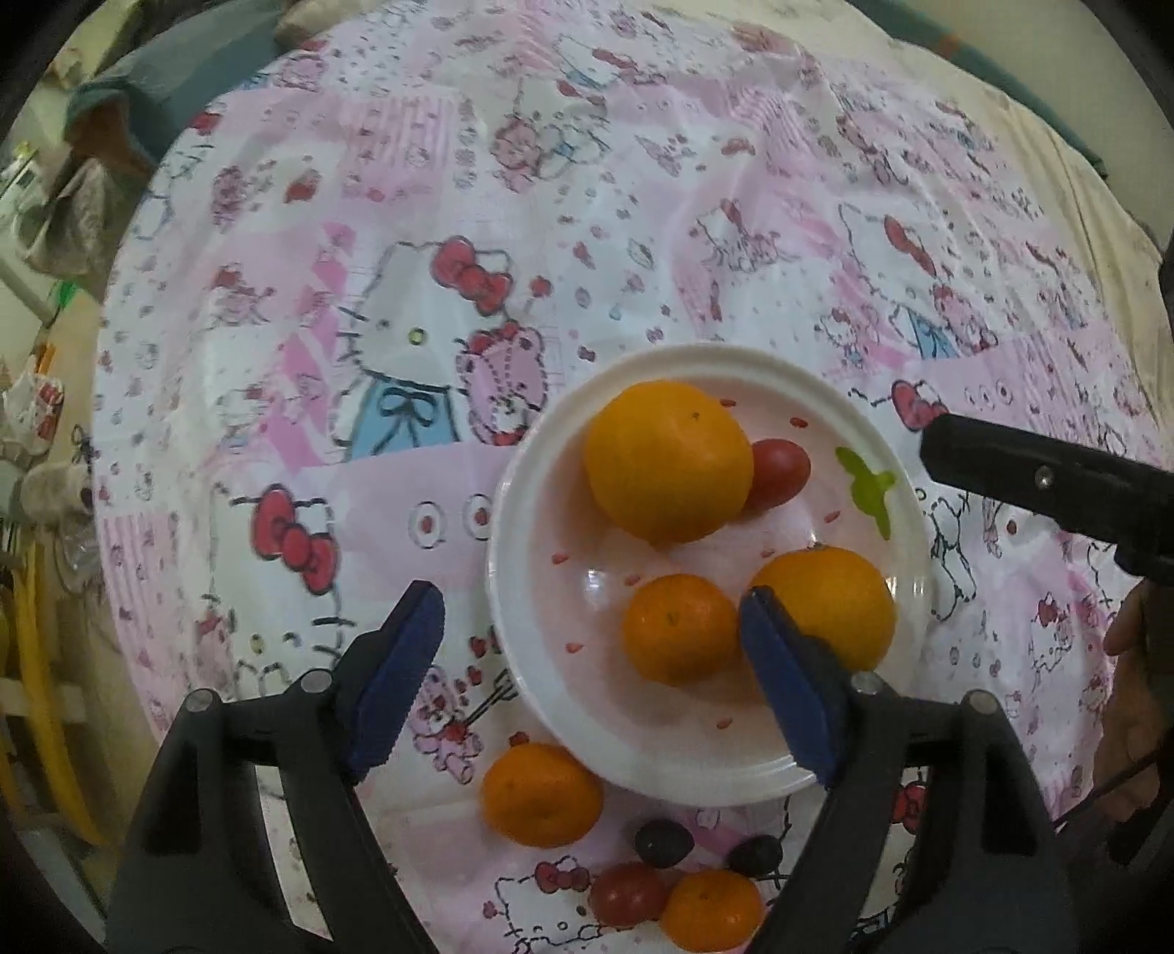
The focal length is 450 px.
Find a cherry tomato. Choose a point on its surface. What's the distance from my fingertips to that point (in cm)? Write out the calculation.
Where the fingertips would meet: pixel (589, 589), depth: about 13.1 cm
Cherry tomato: pixel (780, 461), depth: about 18.0 cm
Ahead = object depth - fingertip depth = 18.0 - 13.1 = 4.9 cm
Right of the fingertips: about 8.1 cm
Down from the fingertips: about -3.9 cm
Straight-line distance = sqrt(ahead^2 + right^2 + down^2) = sqrt(4.9^2 + 8.1^2 + (-3.9)^2) = 10.2 cm
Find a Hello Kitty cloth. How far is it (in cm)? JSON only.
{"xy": [450, 207], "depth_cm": 23.7}
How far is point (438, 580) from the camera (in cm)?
16.7
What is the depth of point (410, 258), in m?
0.219
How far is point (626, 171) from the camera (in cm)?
24.6
